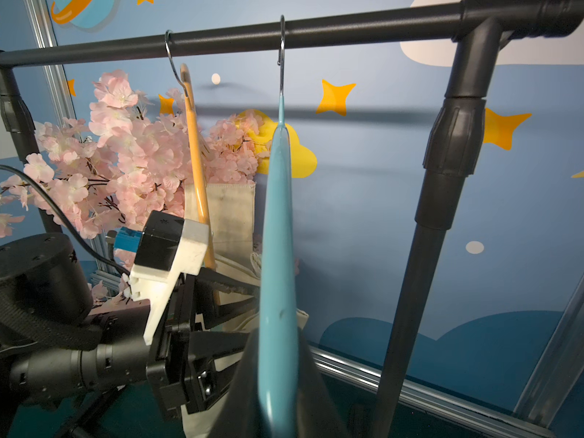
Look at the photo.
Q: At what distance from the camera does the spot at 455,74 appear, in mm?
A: Looks like 169 mm.
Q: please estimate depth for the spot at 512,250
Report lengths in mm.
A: About 462 mm from the camera.
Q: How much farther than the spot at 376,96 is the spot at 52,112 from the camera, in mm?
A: Looks like 206 mm.
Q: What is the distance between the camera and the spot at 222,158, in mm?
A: About 475 mm from the camera.
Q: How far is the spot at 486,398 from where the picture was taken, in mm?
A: About 576 mm from the camera.
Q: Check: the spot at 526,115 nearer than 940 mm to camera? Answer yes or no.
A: Yes
